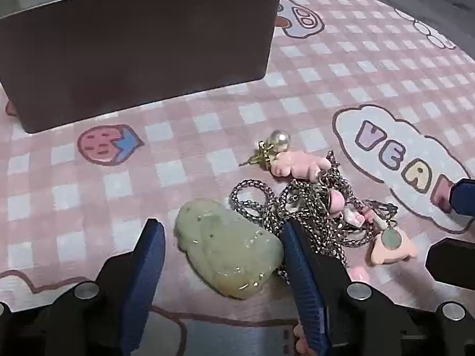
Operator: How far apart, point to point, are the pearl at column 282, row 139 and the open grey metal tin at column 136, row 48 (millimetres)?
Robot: 78 millimetres
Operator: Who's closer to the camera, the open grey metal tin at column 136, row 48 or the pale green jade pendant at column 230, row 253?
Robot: the pale green jade pendant
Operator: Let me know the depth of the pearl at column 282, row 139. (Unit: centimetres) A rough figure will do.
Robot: 15 centimetres
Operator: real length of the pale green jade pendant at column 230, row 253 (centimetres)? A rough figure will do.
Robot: 4 centimetres
